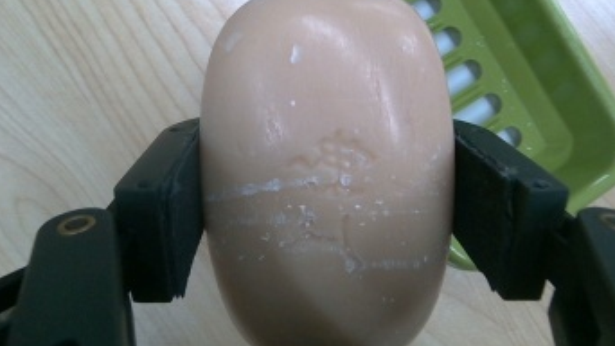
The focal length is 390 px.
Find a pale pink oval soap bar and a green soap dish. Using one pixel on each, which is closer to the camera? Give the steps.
Pale pink oval soap bar: at (326, 123), depth ~ 7.6 cm
Green soap dish: at (531, 92), depth ~ 17.2 cm
Comparison: 7.6 < 17.2
Answer: pale pink oval soap bar
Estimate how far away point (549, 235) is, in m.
0.07
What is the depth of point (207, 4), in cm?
17.3
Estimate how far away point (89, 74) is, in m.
0.17
